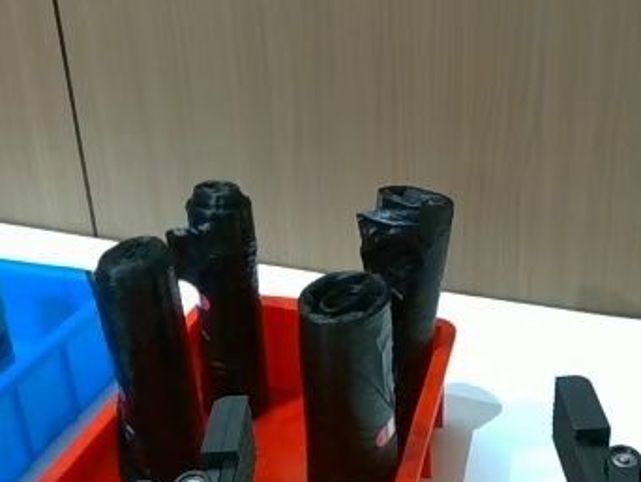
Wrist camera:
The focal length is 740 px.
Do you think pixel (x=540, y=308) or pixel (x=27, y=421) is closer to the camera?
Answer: Pixel (x=27, y=421).
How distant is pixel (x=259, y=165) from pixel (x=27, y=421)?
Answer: 29.6 cm.
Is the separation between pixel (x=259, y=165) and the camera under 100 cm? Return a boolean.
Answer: True
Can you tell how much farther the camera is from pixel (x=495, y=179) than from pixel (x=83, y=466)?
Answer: 20.0 cm.
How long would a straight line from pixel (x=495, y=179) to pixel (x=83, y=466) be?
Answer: 36.8 cm.
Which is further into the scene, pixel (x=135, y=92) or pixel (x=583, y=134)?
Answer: Pixel (x=135, y=92).
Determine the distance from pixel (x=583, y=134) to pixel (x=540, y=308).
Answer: 15.9 cm.
